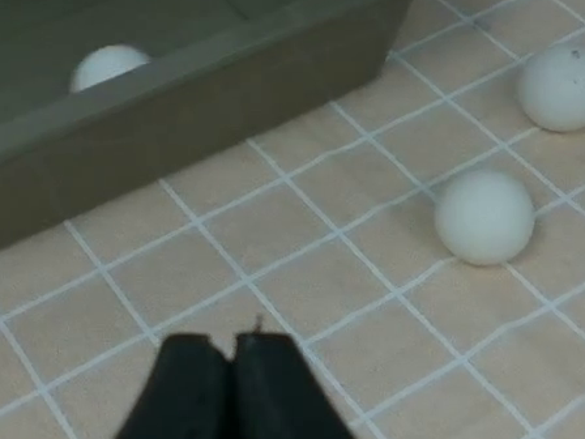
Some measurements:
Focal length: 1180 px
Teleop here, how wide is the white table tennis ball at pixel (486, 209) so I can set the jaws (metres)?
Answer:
About 0.040 m across.
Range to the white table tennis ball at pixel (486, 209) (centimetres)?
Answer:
48.4 cm.
